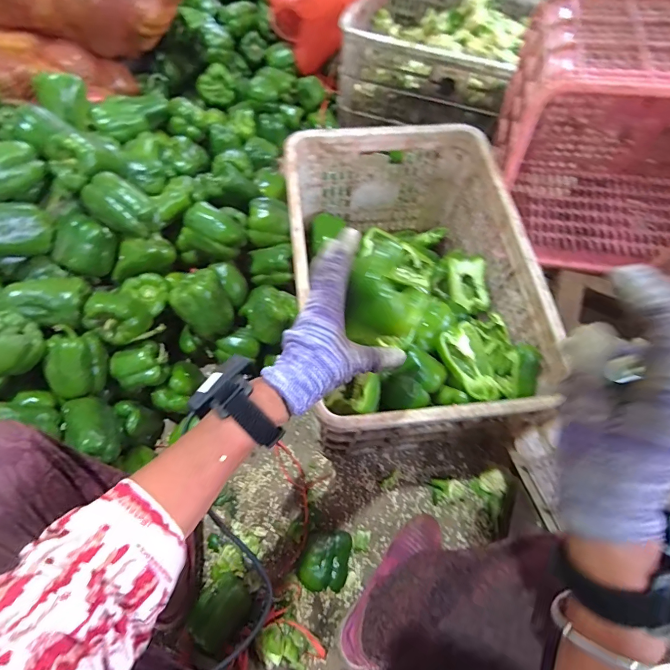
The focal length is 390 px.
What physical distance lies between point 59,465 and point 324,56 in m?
1.118

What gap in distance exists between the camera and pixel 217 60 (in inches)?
40.64

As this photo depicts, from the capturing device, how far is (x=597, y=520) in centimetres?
21.9

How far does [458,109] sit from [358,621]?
43.50 inches

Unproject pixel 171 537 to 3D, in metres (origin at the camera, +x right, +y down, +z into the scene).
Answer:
(-0.121, 0.150, 0.291)

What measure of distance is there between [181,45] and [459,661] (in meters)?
1.420

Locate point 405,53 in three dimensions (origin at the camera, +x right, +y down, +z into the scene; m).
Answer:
(0.161, -0.642, 0.895)

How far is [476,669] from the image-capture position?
0.307 meters

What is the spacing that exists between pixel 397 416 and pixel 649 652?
0.968ft

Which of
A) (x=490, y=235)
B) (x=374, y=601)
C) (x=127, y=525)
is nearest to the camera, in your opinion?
(x=127, y=525)

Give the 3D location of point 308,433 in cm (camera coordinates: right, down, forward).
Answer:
(-5.1, 19.0, 76.1)

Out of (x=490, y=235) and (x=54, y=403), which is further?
(x=490, y=235)

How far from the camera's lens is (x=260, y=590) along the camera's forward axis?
2.113 feet

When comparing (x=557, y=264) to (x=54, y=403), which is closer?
(x=54, y=403)

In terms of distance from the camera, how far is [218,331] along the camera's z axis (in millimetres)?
700

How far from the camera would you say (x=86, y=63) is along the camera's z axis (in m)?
0.914

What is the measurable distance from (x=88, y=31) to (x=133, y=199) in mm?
581

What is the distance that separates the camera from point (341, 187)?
32.02 inches

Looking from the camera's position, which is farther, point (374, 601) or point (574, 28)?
point (574, 28)

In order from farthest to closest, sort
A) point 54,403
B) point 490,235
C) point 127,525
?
point 490,235
point 54,403
point 127,525

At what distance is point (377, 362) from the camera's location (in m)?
0.357

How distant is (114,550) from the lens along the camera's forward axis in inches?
10.41

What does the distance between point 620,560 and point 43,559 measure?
1.143 ft
